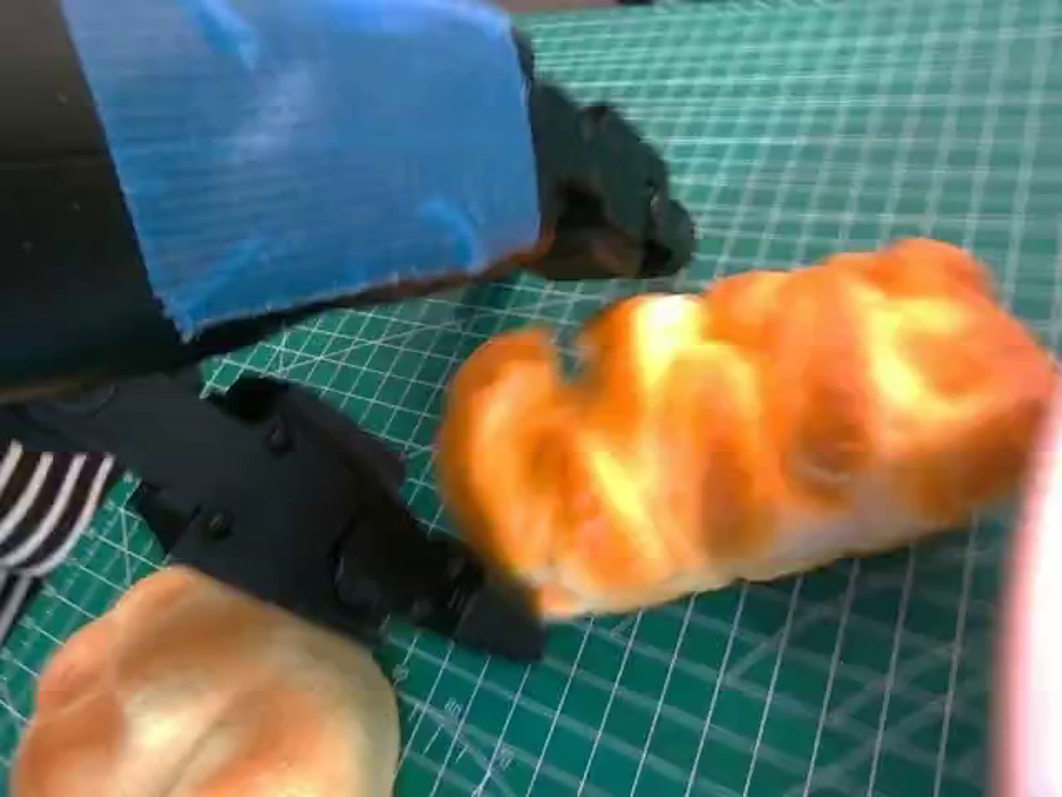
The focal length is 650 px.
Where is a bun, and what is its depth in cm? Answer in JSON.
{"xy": [201, 698], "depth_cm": 11.4}
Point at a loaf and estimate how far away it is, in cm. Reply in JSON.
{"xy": [745, 424], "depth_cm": 10.4}
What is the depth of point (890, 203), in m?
0.174
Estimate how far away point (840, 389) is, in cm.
9.7
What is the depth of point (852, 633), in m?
0.126
